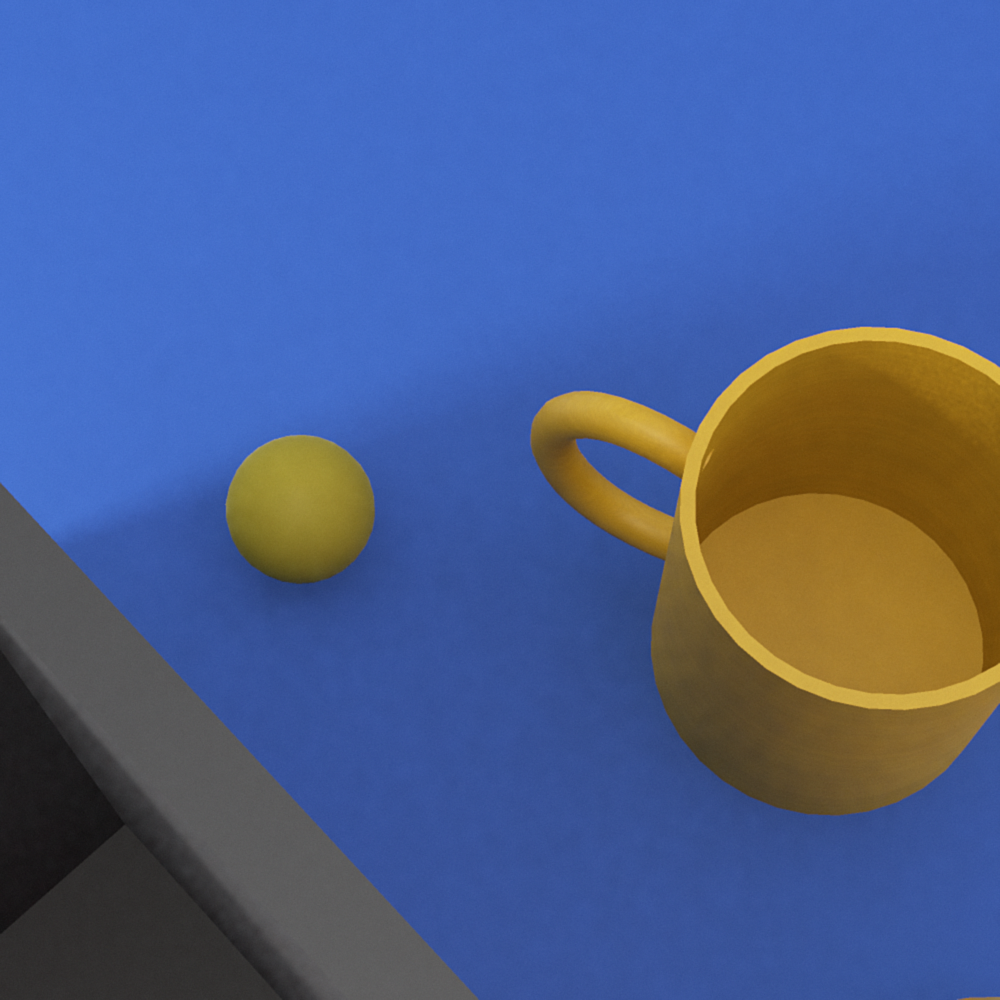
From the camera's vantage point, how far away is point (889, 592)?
539 millimetres

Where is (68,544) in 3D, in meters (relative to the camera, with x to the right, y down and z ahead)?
(-0.103, 0.011, 0.547)

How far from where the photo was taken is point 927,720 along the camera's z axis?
44.9cm

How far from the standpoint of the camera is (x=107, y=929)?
513 millimetres

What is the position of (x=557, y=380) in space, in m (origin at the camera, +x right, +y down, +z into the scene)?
(0.014, -0.029, 0.562)

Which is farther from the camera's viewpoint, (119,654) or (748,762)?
(748,762)

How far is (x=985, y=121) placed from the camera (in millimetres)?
587

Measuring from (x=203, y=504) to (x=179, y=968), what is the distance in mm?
111

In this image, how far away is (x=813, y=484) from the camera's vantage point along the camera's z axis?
54.2 centimetres

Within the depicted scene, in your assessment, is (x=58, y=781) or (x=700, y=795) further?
(x=700, y=795)

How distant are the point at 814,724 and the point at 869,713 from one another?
0.058ft

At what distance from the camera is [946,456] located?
0.50 meters

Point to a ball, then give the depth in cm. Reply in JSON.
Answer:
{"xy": [300, 509], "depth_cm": 51.5}

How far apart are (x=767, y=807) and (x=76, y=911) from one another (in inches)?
6.20

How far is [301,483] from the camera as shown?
1.693 feet

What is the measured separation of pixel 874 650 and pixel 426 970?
0.851 ft

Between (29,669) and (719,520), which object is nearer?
(29,669)

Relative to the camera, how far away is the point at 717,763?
1.704ft
